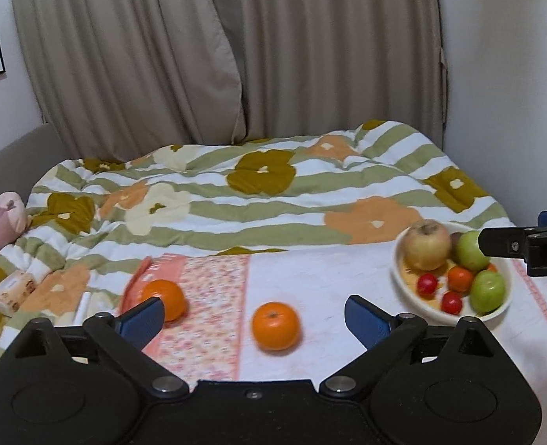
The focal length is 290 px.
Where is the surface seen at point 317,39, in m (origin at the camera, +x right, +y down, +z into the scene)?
(0.214, -0.845, 1.160)

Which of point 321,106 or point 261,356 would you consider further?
point 321,106

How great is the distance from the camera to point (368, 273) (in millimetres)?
410

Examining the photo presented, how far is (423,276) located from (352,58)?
1221mm

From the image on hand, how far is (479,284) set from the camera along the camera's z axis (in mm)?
304

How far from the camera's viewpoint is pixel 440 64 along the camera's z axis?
111.9cm

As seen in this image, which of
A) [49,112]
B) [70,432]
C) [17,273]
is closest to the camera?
[70,432]

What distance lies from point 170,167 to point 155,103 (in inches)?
13.27

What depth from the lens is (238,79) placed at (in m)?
1.11

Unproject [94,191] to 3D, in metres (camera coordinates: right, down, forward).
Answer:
(-0.774, -0.142, 1.099)

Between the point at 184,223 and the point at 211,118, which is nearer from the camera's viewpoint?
the point at 184,223

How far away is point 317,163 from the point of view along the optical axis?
989mm

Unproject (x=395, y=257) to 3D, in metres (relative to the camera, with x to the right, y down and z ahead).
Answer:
(0.174, 0.049, 0.389)

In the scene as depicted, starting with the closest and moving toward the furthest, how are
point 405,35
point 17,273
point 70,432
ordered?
point 70,432 < point 17,273 < point 405,35

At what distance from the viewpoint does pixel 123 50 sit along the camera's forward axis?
110.0 cm

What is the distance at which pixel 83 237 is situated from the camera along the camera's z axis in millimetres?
898

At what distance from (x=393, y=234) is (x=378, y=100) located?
0.91 metres

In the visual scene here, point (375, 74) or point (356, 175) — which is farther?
point (375, 74)

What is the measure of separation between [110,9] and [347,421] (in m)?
1.61

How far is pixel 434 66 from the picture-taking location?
113.9 cm

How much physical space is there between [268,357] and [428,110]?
149.0 centimetres

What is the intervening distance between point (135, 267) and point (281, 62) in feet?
3.51

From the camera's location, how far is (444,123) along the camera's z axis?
4.297 feet
